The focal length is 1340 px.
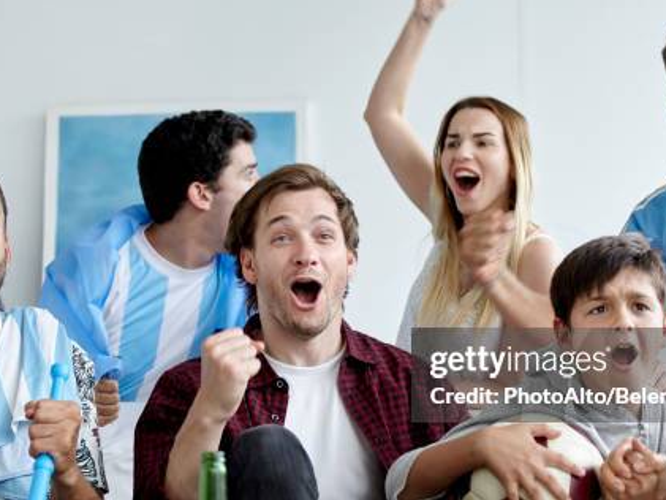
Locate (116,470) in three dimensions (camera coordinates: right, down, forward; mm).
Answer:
(-426, 434, 2619)

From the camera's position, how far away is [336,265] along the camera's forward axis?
6.75 ft

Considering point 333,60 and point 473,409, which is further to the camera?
point 333,60

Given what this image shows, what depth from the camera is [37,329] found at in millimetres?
2152

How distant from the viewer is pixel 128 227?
3103mm

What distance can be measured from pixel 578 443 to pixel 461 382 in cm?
52

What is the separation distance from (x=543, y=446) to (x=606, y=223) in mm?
1771

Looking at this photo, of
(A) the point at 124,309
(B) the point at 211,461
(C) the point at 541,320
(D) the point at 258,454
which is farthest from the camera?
(A) the point at 124,309

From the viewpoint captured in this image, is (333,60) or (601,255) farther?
(333,60)

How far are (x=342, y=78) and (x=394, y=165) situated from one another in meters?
0.58

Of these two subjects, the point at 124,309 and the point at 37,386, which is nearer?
the point at 37,386

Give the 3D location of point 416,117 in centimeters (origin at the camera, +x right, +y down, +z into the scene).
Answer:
(22, -34, 345)

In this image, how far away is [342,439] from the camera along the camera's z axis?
76.1 inches

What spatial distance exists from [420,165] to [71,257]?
816mm

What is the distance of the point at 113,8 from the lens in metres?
3.60

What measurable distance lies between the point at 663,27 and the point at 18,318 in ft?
6.56

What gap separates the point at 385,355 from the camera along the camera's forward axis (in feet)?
6.76

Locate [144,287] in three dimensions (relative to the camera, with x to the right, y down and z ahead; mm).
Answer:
(-421, 83, 2987)

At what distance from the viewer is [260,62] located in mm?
3545

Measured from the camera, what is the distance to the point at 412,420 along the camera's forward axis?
1965 millimetres

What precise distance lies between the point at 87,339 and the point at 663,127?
1555 millimetres

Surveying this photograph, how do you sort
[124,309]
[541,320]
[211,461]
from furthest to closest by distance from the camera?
[124,309] > [541,320] > [211,461]

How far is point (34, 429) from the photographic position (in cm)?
177
